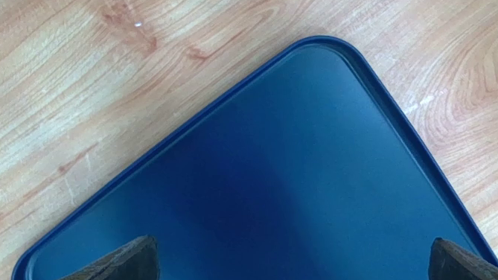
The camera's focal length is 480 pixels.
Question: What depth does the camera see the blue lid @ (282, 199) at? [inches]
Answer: 8.8 inches or so.

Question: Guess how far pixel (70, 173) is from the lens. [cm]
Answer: 21.8 centimeters.

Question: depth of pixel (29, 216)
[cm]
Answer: It's 22.0 centimeters away.

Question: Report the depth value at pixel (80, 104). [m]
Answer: I'd estimate 0.215 meters.

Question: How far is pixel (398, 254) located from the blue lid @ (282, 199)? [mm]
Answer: It comes to 65 millimeters.

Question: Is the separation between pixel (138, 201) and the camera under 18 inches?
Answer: Yes.

